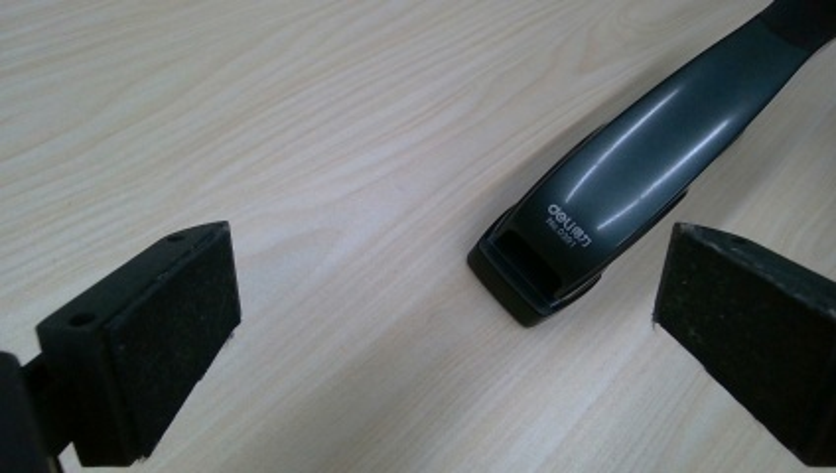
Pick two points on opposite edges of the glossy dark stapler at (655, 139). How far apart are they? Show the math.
Actual size ≈ 4.0 cm
Endpoints: (625, 108), (694, 179)
Size in pixels = √((694 - 625)² + (179 - 108)²) = 99 px
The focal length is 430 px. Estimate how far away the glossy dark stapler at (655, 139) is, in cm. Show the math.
Distance = focal length · actual size / size in pixels = 430 · 4.0 / 99 = 17.4 cm
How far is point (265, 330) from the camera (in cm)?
17.4
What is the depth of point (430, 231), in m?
0.209
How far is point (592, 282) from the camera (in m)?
0.199
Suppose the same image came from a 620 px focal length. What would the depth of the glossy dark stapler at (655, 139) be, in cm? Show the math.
Distance = focal length · actual size / size in pixels = 620 · 4.0 / 99 = 25.1 cm
